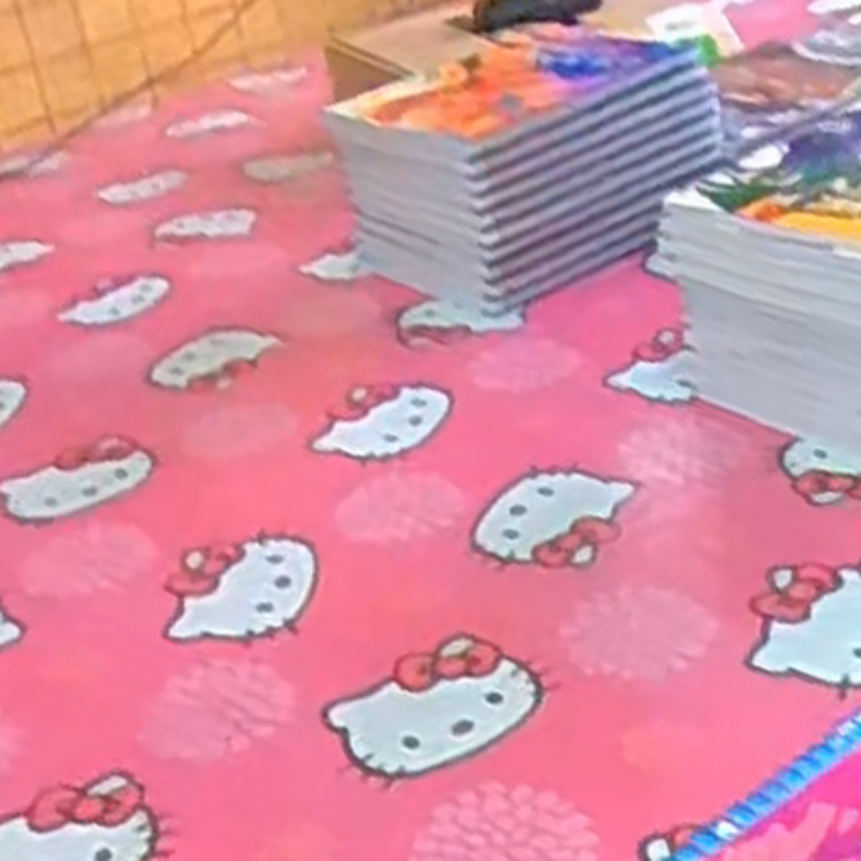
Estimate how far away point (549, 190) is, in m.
1.014
